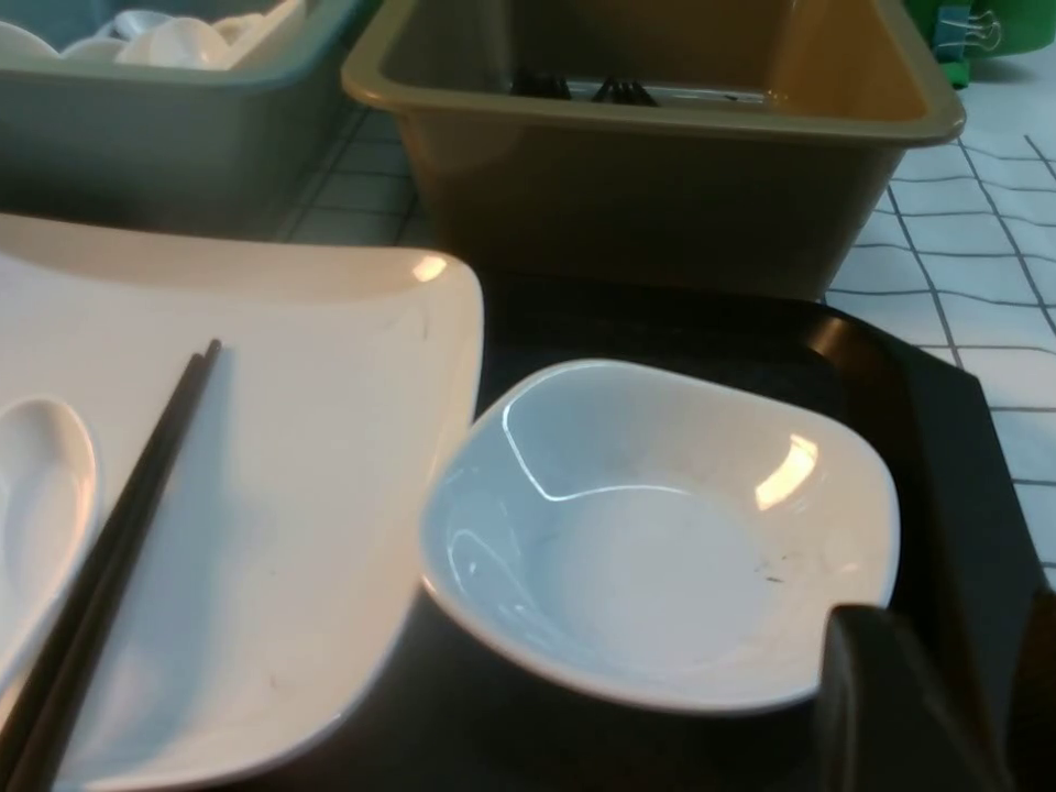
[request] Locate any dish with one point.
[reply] x=644, y=538
